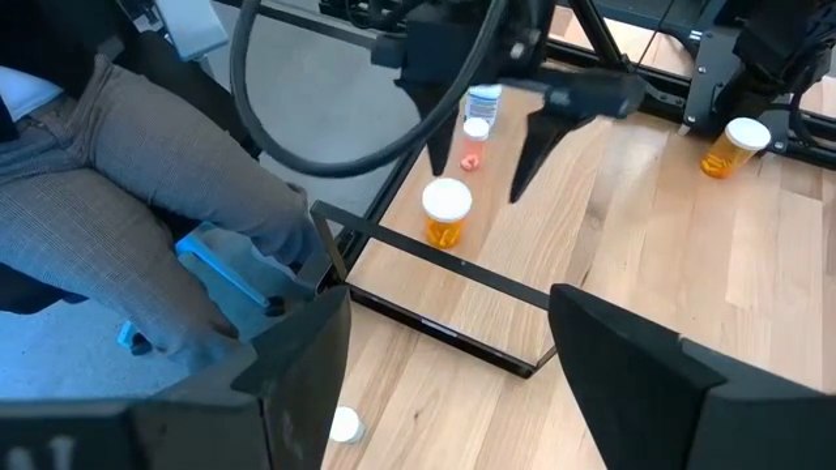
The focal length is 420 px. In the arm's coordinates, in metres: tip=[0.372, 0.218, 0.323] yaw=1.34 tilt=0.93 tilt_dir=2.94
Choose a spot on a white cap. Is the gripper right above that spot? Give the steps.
White cap: pixel (446, 216)
Spot straight below the gripper: (439, 441)
Offset right in the image: about 0.007 m
Offset up in the image: about 0.172 m
Image right, in the arm's axes = (cos(yaw), sin(yaw)) = (cos(1.34), sin(1.34)) = (0.229, 0.973)
Image up, in the arm's axes = (-sin(yaw), cos(yaw)) = (-0.973, 0.229)
Move = offset right * image right + offset up * image up = 0.007 * (0.229, 0.973) + 0.172 * (-0.973, 0.229) = (-0.166, 0.046) m
Goal = tip + move = (0.372, 0.218) + (-0.166, 0.046) = (0.206, 0.264) m
Length of the move = sqrt((-0.166)^2 + 0.046^2) = 0.172 m
Lined up (within 0.02 m)? 0.172 >= 0.02, so no
